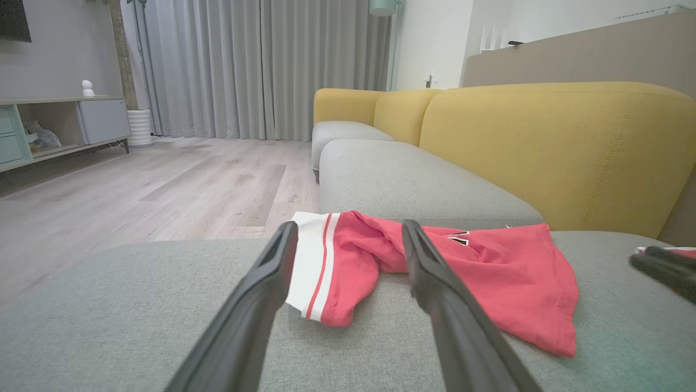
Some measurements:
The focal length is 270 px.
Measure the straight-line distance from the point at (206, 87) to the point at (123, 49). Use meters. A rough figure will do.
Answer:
0.9 m
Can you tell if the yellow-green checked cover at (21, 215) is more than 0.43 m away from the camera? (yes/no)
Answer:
not in view
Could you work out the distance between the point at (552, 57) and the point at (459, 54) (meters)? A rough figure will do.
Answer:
0.8 m
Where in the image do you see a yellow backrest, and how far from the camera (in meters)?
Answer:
(544, 152), 0.7 m
